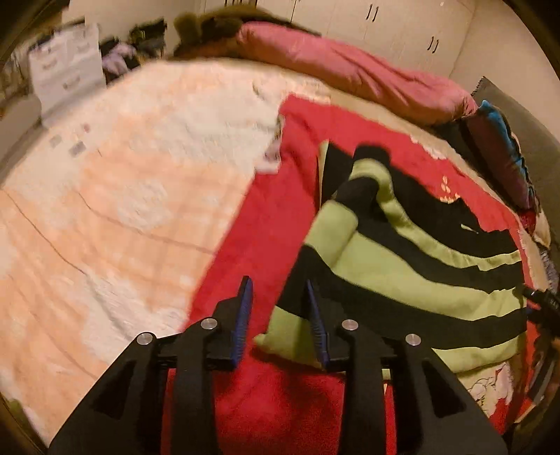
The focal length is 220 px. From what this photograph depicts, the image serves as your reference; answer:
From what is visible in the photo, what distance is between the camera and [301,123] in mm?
284

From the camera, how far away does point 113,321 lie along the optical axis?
4.81 inches

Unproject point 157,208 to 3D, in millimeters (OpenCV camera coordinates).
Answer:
(-123, -22, 193)

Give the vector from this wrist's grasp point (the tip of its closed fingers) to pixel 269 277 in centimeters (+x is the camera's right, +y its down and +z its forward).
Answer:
(-0.6, 0.1, 3.3)

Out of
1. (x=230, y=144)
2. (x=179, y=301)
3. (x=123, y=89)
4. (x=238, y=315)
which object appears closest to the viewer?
(x=238, y=315)

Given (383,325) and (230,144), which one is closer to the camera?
(383,325)

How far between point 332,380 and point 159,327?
0.433ft

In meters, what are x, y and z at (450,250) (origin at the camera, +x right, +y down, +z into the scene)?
(0.218, 0.025, 0.206)

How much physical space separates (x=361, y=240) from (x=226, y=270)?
0.11 meters

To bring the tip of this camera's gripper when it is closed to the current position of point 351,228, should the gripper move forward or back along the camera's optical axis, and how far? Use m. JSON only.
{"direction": "forward", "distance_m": 0.027}

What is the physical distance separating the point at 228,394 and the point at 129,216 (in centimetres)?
18.6

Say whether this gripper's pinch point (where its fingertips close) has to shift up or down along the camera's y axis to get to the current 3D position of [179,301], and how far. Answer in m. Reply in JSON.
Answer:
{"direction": "down", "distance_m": 0.021}

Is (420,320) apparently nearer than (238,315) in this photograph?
No

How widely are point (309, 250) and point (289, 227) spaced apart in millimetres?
64

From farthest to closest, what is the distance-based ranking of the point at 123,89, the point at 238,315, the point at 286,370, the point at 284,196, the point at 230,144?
1. the point at 123,89
2. the point at 230,144
3. the point at 284,196
4. the point at 286,370
5. the point at 238,315

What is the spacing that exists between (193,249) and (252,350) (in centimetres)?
10.0

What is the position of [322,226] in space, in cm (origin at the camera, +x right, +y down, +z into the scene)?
(3.1, -0.3, 14.6)

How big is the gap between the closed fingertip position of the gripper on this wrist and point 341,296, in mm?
45

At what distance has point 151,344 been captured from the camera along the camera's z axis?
0.202 ft

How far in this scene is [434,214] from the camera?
0.22 m

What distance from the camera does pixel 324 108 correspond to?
0.35m

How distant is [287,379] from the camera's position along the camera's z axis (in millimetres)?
117

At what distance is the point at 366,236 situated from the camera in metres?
0.17

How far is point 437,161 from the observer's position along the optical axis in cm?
37.8

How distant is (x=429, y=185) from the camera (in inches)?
12.06

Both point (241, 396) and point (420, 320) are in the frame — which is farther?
point (420, 320)

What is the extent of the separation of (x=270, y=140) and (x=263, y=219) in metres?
0.15
